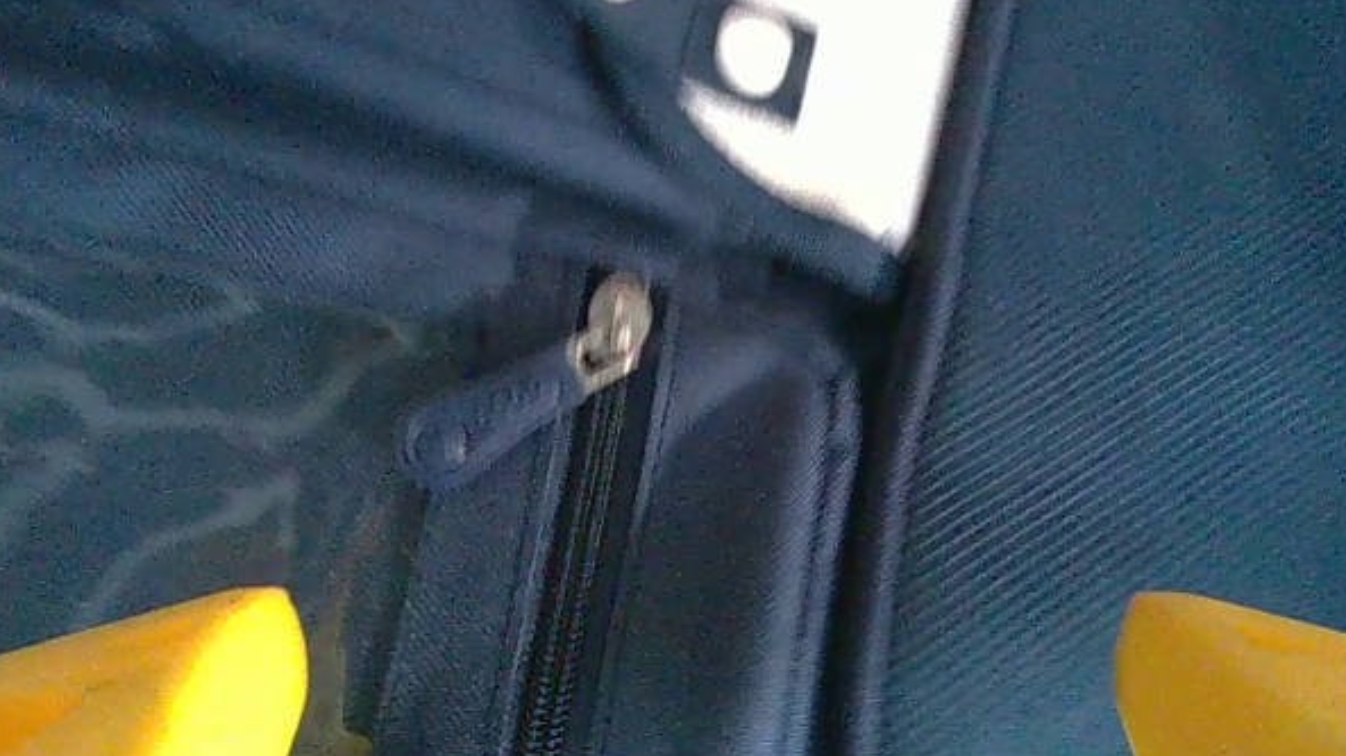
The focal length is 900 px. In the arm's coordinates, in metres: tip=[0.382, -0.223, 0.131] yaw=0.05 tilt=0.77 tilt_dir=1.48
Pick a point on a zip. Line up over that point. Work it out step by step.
Zip: at (600, 387)
Spot straight below the gripper: (662, 622)
Error right in the picture ≈ -0.010 m
Error up in the picture ≈ 0.037 m
Picture right, in the arm's axes = (cos(yaw), sin(yaw)) = (cos(0.05), sin(0.05)) = (0.999, 0.050)
Picture up, in the arm's axes = (-sin(yaw), cos(yaw)) = (-0.050, 0.999)
Move = error right × picture right + error up × picture up = -0.010 × (0.999, 0.050) + 0.037 × (-0.050, 0.999) = (-0.012, 0.036) m
Goal = tip + move = (0.382, -0.223) + (-0.012, 0.036) = (0.370, -0.187) m
Distance to move = √((-0.012)² + 0.036²) = 0.038 m
Lined up before moving (within 0.02 m)? 0.038 ≥ 0.02, so no
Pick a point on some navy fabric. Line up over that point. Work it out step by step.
Navy fabric: at (1161, 384)
Spot straight below the gripper: (662, 622)
Error right in the picture ≈ 0.090 m
Error up in the picture ≈ 0.040 m
Picture right, in the arm's axes = (cos(yaw), sin(yaw)) = (cos(0.05), sin(0.05)) = (0.999, 0.050)
Picture up, in the arm's axes = (-sin(yaw), cos(yaw)) = (-0.050, 0.999)
Move = error right × picture right + error up × picture up = 0.090 × (0.999, 0.050) + 0.040 × (-0.050, 0.999) = (0.088, 0.044) m
Goal = tip + move = (0.382, -0.223) + (0.088, 0.044) = (0.470, -0.179) m
Distance to move = √(0.088² + 0.044²) = 0.098 m
Lined up before moving (within 0.02 m)? 0.098 ≥ 0.02, so no
